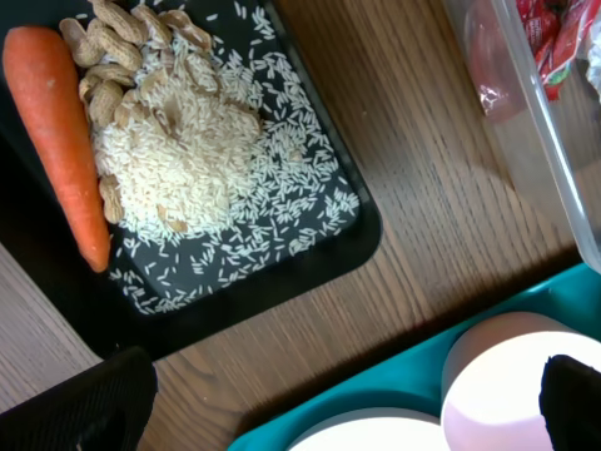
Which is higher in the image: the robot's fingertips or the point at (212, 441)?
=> The robot's fingertips are higher in the image.
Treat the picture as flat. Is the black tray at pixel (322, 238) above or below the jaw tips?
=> In the picture, the black tray at pixel (322, 238) is above the jaw tips.
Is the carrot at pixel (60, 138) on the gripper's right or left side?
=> left
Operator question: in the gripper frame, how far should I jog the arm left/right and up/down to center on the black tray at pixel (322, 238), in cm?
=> It's 1.7 centimeters left and 4.9 centimeters down.
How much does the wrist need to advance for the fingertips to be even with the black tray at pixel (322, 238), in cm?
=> Still 15.9 centimeters.
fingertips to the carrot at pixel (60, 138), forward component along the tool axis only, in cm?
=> That'd be 13.9 centimeters.
